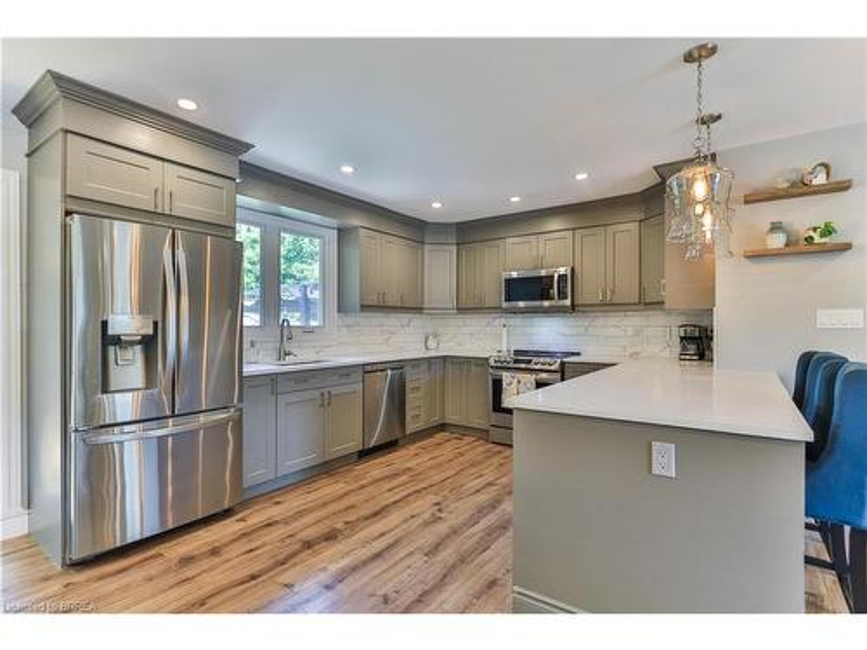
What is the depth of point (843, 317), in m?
2.67
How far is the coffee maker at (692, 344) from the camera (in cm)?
365.8
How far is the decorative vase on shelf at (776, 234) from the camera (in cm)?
280.5
